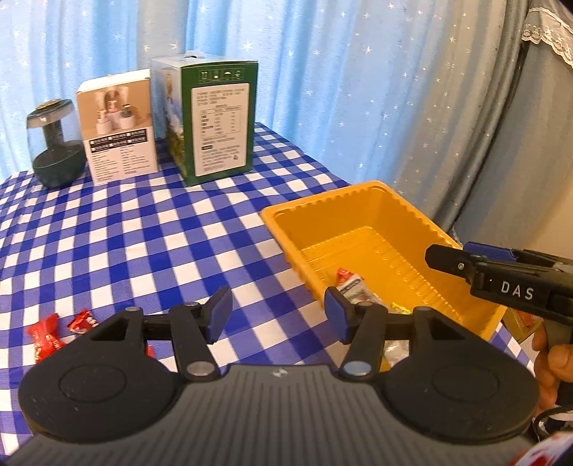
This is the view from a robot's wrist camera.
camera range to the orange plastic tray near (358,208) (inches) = 15
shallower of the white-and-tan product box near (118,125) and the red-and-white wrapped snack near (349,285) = red-and-white wrapped snack
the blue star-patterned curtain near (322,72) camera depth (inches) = 26
